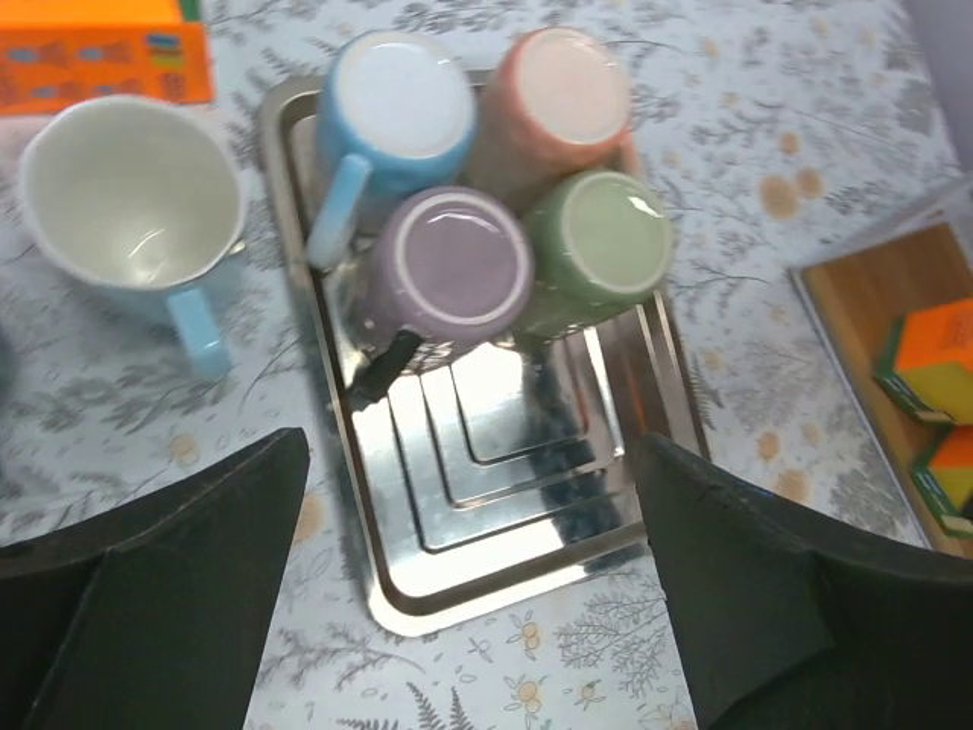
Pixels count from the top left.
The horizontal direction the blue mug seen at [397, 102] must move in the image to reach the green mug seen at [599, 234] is right.
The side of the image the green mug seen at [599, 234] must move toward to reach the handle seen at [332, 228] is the left.
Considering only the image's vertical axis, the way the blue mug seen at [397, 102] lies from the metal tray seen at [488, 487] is up.
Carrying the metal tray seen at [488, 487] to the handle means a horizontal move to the left in the frame.
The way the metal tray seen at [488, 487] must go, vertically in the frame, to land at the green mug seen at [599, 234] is up.
